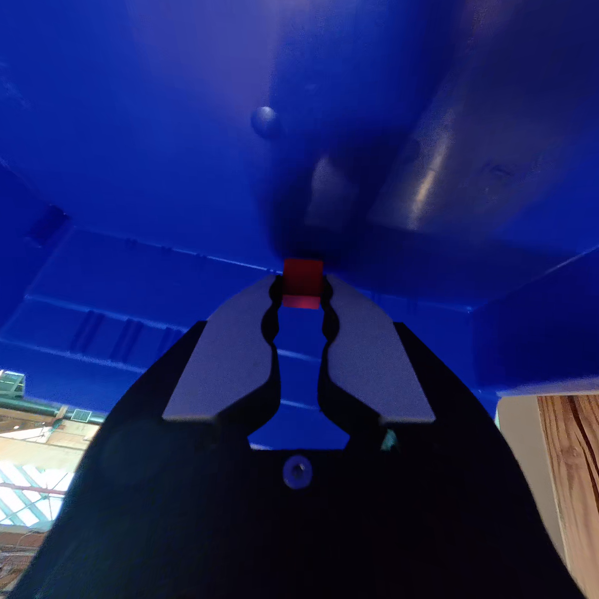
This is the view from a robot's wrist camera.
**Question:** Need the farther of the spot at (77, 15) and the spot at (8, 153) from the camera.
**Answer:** spot at (8, 153)

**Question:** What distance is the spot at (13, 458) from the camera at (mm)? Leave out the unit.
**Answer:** 4426

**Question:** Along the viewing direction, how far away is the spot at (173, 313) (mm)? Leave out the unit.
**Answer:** 148

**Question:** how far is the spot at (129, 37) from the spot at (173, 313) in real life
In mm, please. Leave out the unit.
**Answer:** 117

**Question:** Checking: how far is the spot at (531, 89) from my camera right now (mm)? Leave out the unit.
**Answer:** 60

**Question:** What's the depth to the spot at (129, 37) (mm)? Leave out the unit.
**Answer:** 66

